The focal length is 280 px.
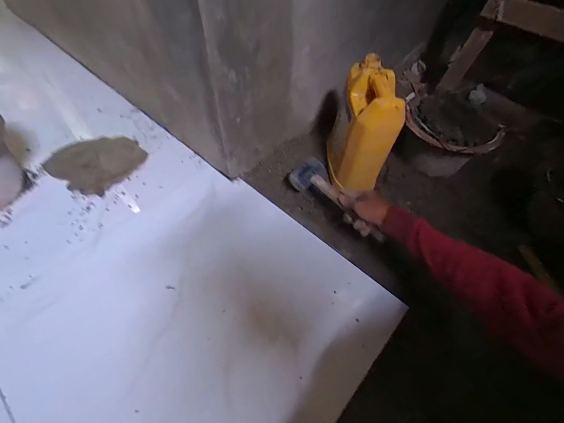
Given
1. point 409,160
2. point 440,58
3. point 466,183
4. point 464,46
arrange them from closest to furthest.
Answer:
point 466,183 < point 409,160 < point 464,46 < point 440,58

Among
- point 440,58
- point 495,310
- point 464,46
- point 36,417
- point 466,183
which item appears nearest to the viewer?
point 495,310

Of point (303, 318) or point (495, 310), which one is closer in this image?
point (495, 310)

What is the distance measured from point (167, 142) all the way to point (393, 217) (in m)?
0.65

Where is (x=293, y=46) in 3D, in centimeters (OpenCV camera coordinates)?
(2.5, -36.1, 62.1)

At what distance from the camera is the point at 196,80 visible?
0.56m

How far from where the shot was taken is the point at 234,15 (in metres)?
0.48

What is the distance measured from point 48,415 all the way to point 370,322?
55.9 cm

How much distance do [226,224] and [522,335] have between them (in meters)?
0.53

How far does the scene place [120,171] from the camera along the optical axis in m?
0.74

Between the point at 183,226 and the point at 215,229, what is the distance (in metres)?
0.08

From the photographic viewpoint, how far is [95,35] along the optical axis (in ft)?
2.52

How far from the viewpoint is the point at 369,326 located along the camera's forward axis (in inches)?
21.44

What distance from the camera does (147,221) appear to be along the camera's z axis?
0.66 metres

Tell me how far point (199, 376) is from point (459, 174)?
75.8 cm

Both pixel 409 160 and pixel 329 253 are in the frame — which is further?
pixel 409 160

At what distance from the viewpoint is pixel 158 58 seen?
0.62 meters

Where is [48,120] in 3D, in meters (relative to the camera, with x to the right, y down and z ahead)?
(-0.714, -0.279, 0.873)

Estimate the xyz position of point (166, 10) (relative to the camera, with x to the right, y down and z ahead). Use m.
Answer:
(-0.196, -0.343, 0.485)

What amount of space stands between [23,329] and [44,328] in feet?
0.12

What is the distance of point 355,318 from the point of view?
55.3 centimetres

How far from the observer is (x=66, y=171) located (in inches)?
28.95

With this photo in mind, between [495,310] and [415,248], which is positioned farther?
[415,248]
